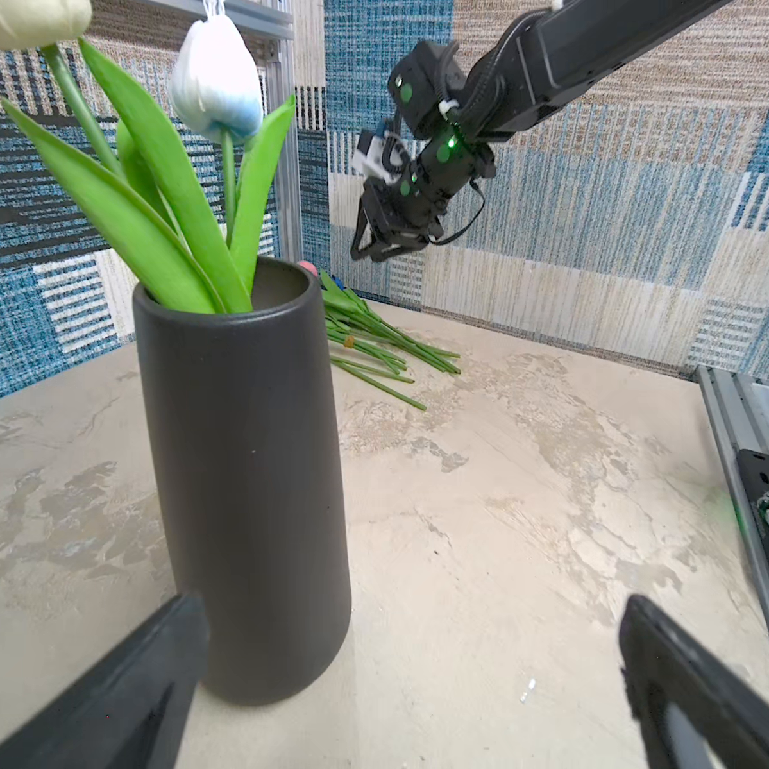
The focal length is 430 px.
### Where should a highlight box go to cover the black vase, right or left?
Left

### Panning a tight window horizontally from the black vase toward the flower at 41,27: is that a pan to the right or left?
Left

### Reading the photo row by row from the top, which of the black vase or the flower at 41,27 would you reach first?
The flower

